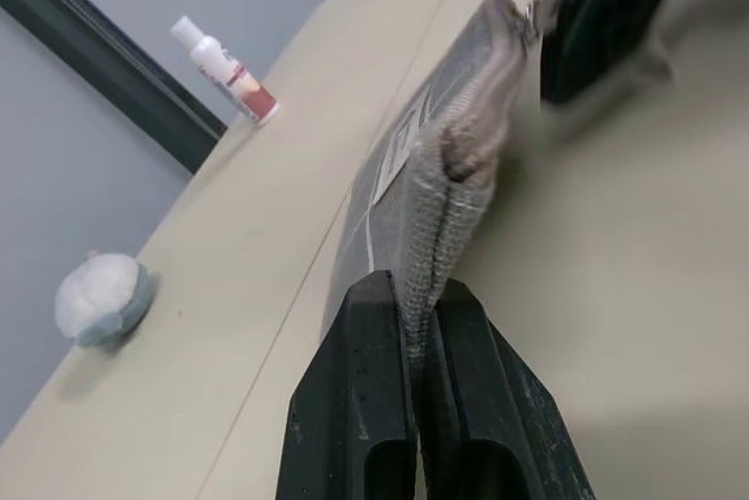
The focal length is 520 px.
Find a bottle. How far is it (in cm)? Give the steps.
Location: (226, 68)
Endpoints: (212, 81), (234, 59)
Apparent span = sqrt((234 - 212)**2 + (81 - 59)**2) = 31 px
Actual span ~ 3.4 cm
Depth = focal length * actual span / apparent span = 520 * 3.4 / 31 = 57.0 cm
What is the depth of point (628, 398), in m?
0.122
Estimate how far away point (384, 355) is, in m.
0.067
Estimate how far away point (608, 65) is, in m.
0.172
